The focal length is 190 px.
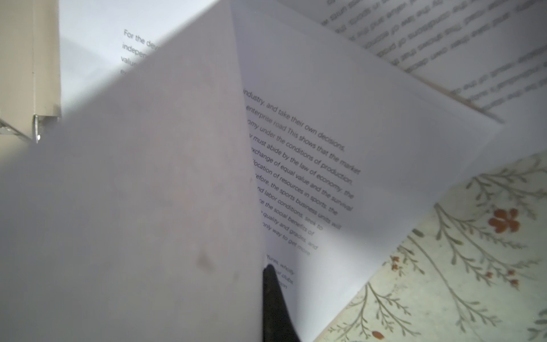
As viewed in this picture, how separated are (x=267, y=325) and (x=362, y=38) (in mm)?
118

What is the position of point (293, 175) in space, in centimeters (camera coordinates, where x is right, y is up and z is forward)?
(1.8, -0.5, 11.5)

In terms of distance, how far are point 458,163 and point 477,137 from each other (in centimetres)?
1.3

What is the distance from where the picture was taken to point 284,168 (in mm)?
115

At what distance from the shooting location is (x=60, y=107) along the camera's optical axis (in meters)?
0.13

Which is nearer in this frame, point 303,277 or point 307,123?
point 307,123

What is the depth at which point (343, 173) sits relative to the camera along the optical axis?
110mm

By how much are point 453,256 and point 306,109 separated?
0.383 ft

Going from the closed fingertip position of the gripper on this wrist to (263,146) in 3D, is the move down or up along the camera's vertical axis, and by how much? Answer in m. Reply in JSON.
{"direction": "up", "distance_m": 0.062}

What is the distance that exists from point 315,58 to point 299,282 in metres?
0.13

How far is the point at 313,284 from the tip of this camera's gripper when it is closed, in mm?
59

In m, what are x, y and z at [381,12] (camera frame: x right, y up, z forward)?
(0.054, 0.066, 0.088)

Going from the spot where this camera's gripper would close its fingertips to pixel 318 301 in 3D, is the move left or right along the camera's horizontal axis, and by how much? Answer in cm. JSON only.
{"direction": "right", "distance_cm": 4.0}

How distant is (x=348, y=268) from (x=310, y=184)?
0.06 m

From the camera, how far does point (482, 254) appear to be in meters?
0.11

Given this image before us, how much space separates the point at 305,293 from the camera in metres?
0.14

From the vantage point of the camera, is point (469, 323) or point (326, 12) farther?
point (469, 323)

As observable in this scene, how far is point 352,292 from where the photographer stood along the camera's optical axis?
12.9 cm

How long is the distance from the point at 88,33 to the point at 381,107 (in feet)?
0.56

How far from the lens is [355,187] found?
11.1 centimetres

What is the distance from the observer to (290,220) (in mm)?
124

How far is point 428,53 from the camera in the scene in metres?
0.09

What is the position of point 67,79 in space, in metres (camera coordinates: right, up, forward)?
(-0.128, 0.053, 0.124)

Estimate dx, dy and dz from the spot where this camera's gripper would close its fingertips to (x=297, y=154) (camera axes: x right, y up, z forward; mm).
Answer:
(20, 57, 17)

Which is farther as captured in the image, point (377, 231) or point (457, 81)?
point (377, 231)
